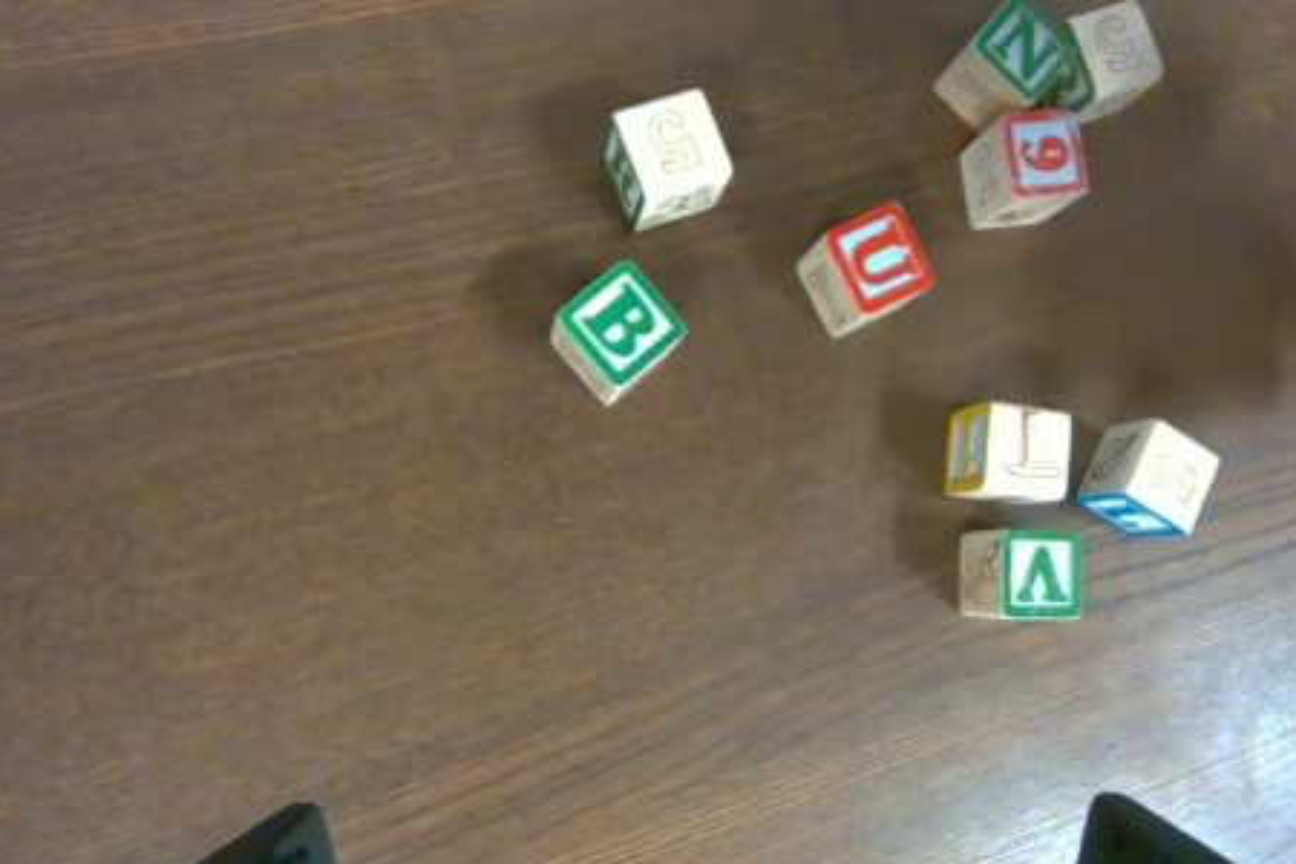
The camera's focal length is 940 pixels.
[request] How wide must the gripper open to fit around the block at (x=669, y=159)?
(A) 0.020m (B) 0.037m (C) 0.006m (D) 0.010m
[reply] (B) 0.037m
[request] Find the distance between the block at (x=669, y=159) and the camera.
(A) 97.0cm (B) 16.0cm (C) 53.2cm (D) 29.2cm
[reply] (D) 29.2cm
